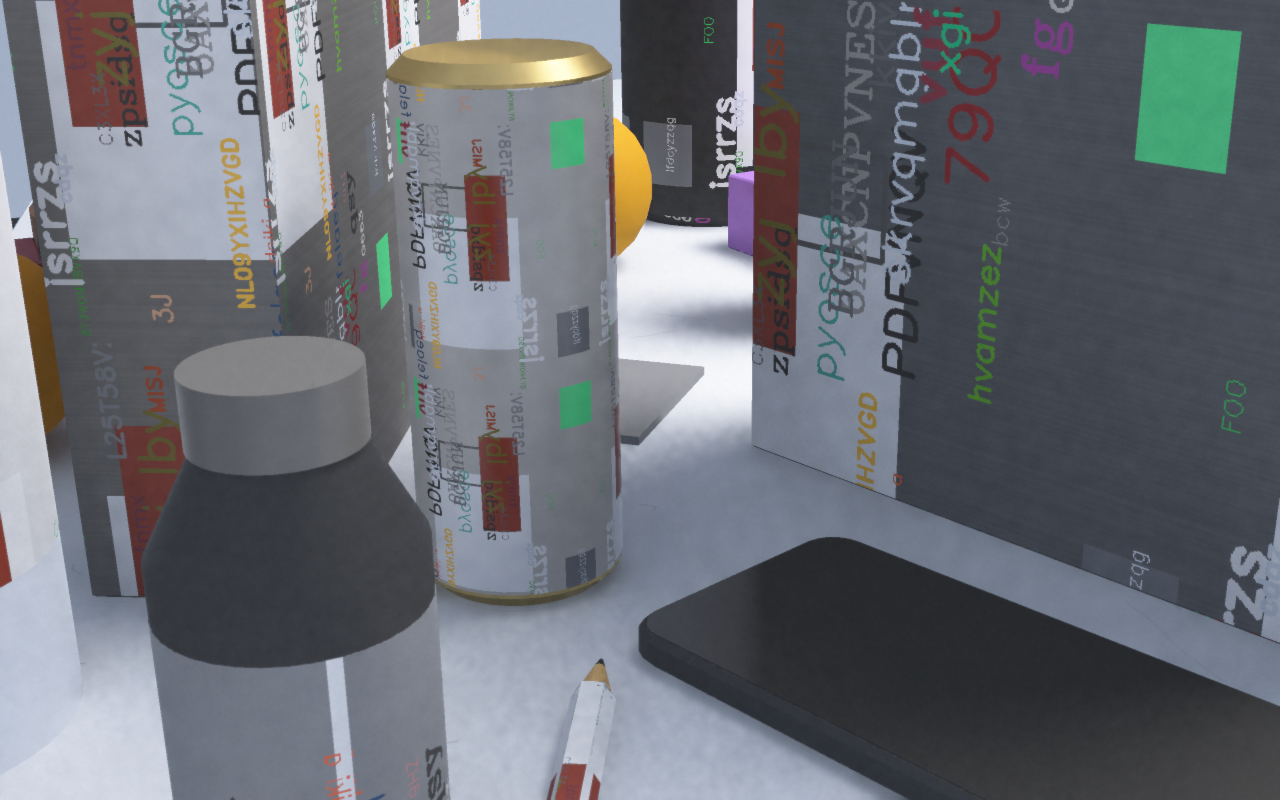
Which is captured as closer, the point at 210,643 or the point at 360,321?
the point at 210,643

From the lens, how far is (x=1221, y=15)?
1.120ft

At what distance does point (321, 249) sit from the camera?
0.40 metres

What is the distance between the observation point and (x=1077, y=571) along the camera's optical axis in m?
0.41

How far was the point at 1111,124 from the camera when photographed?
1.207 ft

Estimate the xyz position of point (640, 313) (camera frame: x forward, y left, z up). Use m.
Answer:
(0.627, 0.000, 0.035)

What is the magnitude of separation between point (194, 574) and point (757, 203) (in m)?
0.26

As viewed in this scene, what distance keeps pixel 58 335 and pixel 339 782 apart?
172mm

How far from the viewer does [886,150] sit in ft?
1.38

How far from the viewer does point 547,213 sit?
1.170 ft

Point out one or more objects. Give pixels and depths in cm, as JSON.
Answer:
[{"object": "can", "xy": [510, 311], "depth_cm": 36.2}]

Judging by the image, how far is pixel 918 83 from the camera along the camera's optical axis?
1.337 ft

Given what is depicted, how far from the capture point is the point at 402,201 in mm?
366

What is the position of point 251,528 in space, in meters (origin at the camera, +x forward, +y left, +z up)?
(0.241, 0.060, -0.020)

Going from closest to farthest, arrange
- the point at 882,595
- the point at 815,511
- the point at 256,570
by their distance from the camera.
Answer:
the point at 256,570
the point at 882,595
the point at 815,511

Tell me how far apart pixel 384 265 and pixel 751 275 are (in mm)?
240

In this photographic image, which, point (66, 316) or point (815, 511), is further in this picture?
point (815, 511)

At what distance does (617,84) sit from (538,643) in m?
0.86
